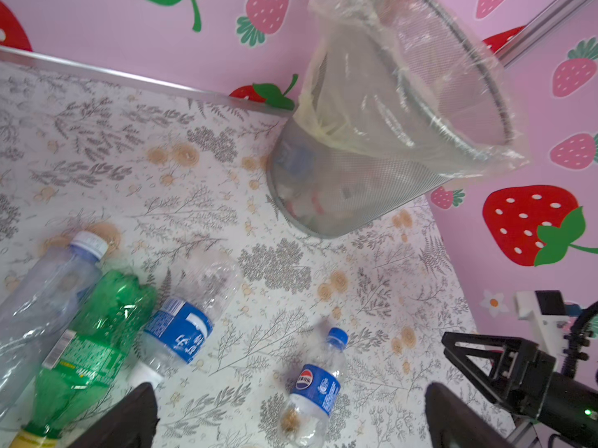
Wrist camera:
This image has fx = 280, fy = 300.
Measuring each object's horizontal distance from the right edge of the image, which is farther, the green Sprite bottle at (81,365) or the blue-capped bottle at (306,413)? The green Sprite bottle
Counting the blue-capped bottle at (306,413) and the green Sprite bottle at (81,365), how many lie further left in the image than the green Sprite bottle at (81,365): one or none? None
